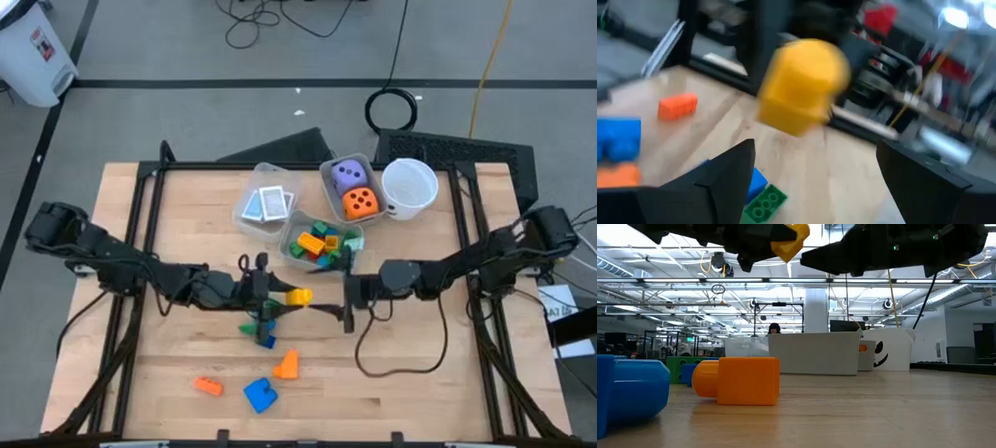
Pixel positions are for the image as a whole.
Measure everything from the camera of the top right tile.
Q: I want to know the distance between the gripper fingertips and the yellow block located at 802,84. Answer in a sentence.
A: The gap between the jaw tips and the yellow block located at 802,84 is about 4.0 cm.
